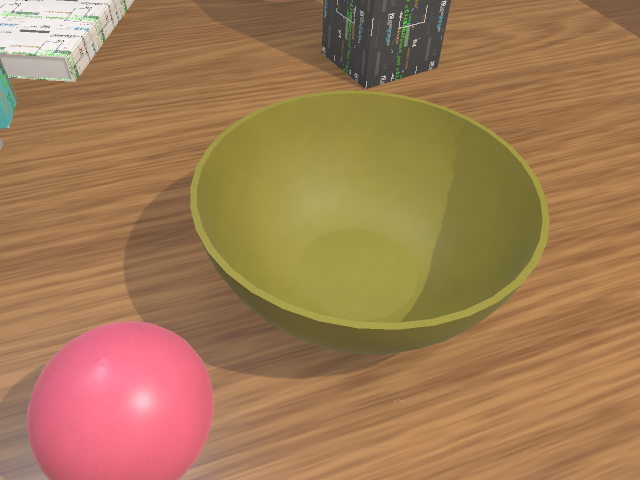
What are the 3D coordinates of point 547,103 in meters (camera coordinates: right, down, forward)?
(0.182, -0.109, 0.433)

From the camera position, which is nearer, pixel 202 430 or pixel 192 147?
pixel 202 430

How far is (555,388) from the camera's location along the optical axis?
257mm

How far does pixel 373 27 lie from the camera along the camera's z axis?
1.320 feet

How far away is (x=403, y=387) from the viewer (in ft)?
0.83

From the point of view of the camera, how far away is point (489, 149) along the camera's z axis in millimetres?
287

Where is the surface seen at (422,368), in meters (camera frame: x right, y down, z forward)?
(0.050, 0.062, 0.262)

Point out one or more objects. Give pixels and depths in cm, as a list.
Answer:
- ball (121, 406): 17.7 cm

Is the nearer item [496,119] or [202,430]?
[202,430]

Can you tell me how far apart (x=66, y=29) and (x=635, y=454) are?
489mm

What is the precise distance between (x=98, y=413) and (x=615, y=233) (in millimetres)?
304

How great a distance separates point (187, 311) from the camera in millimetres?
281

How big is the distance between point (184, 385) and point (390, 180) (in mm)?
183

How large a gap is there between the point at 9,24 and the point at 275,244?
33.3 cm

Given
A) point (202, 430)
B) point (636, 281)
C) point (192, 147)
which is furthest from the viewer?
point (192, 147)

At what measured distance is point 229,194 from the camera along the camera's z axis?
28.4 cm

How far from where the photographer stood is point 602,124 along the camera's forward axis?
41.5 cm

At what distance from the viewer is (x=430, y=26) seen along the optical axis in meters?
0.43
